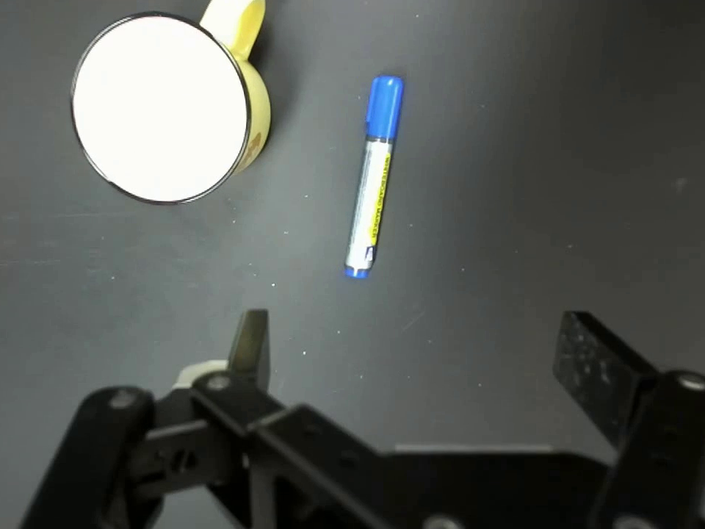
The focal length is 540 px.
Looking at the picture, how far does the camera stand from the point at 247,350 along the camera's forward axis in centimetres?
12.9

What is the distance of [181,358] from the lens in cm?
40.5

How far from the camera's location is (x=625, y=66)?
0.339 metres

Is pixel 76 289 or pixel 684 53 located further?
pixel 76 289

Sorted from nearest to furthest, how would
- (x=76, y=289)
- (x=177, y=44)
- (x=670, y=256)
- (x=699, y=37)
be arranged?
(x=177, y=44), (x=699, y=37), (x=670, y=256), (x=76, y=289)

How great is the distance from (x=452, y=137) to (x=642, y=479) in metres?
0.295

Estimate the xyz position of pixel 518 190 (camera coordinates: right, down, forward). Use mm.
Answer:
(107, -48, 360)

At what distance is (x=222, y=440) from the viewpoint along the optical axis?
107 mm

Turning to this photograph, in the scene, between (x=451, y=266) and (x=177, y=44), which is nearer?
(x=177, y=44)

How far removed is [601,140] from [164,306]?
0.319 metres

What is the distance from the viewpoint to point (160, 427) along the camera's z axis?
107 millimetres

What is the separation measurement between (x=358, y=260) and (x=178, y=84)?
6.16 inches

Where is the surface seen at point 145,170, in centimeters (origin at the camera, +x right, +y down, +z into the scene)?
(-11.1, -5.0, 28.1)

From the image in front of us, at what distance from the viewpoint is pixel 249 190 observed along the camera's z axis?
0.369 m

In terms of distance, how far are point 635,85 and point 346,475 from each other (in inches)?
13.47

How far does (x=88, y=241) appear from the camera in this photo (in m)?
0.384

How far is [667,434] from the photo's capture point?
0.311ft

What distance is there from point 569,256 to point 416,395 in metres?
0.145

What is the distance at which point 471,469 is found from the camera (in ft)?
0.304

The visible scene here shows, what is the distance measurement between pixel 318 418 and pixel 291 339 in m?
0.305

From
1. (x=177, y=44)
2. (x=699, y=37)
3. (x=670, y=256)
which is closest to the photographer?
(x=177, y=44)

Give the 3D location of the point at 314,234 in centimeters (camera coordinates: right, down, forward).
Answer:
(-2.7, -2.1, 37.5)
